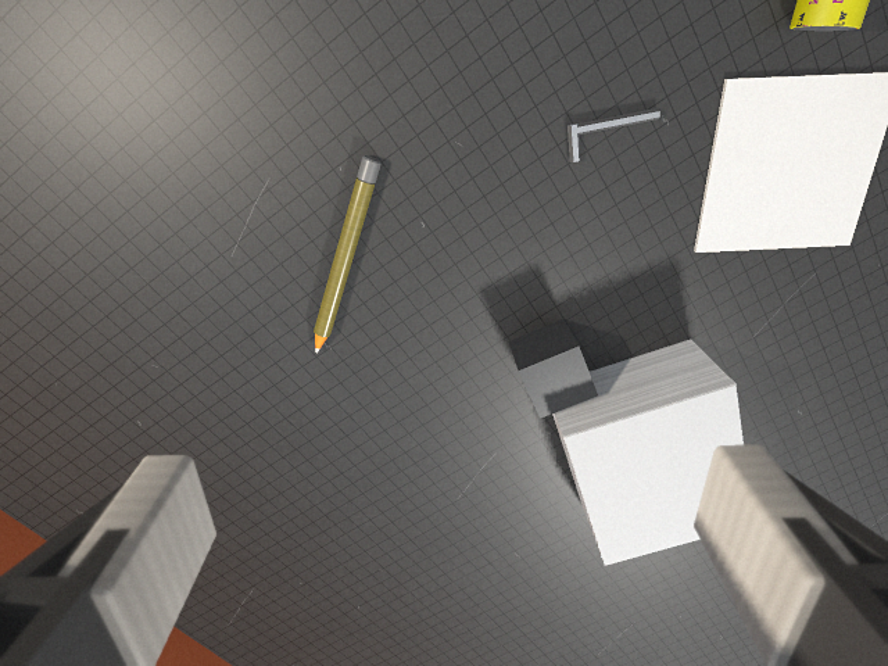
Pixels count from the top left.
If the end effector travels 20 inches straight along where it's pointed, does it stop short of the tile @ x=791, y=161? no
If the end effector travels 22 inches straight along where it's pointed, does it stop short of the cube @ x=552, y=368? no
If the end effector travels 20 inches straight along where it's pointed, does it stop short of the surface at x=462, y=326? no
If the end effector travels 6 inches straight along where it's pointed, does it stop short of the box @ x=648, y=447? yes
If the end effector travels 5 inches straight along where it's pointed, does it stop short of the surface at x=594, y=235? yes
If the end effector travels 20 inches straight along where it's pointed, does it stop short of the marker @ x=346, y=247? no
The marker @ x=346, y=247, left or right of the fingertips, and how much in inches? left: 2.5 inches
